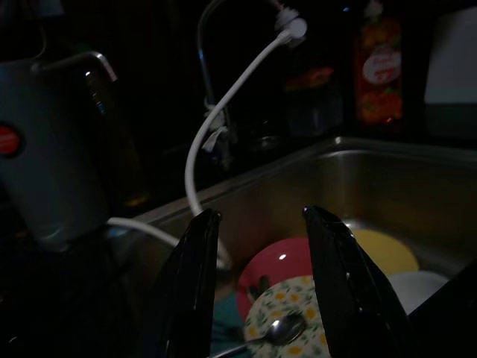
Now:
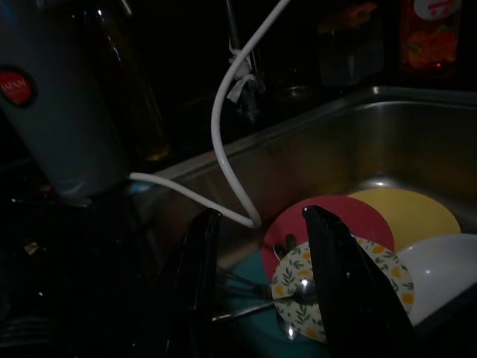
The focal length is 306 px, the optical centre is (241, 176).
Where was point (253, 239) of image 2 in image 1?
[229, 280]
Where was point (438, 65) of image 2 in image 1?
[388, 120]
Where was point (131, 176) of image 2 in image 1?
[109, 221]
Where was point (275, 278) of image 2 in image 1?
[248, 320]
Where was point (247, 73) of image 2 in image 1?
[220, 125]
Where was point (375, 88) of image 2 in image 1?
[337, 138]
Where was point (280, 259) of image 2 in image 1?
[254, 301]
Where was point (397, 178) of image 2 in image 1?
[362, 220]
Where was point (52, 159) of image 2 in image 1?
[33, 206]
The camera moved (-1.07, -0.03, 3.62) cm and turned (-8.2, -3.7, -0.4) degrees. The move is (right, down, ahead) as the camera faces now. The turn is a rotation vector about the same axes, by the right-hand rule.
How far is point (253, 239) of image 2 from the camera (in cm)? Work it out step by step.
Match in image 1: (229, 280)
Lens distortion: small
Without the rotation = (229, 280) rotated by (8.2, 3.7, 0.4) degrees = (248, 233)
Shift in y = 233 - 239 = -6 px, too small to triangulate
Estimated depth ≈ 56.0 cm
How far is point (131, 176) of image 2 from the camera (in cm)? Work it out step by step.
Match in image 1: (109, 221)
Lens distortion: small
Without the rotation = (109, 221) rotated by (8.2, 3.7, 0.4) degrees = (133, 175)
Shift in x = 133 - 131 = 2 px, too small to triangulate
Estimated depth ≈ 45.3 cm
